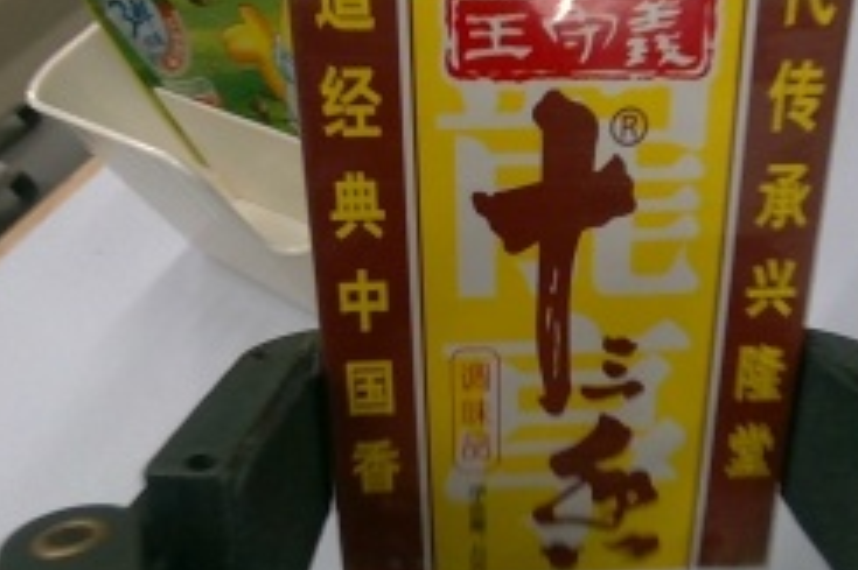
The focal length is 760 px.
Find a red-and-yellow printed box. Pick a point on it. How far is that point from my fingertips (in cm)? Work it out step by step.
Where the fingertips would meet: at (542, 389), depth ≈ 11.4 cm
Red-and-yellow printed box: at (572, 75), depth ≈ 7.3 cm
Ahead = object depth - fingertip depth = 7.3 - 11.4 = -4.1 cm
Right of the fingertips ≈ 0.0 cm
Down from the fingertips ≈ -3.3 cm
Distance = √(ahead² + right² + down²) = √((-4.1)² + 0.0² + (-3.3)²) = 5.3 cm
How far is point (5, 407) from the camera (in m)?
0.320
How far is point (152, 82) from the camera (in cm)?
29.5
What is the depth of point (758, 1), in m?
0.071
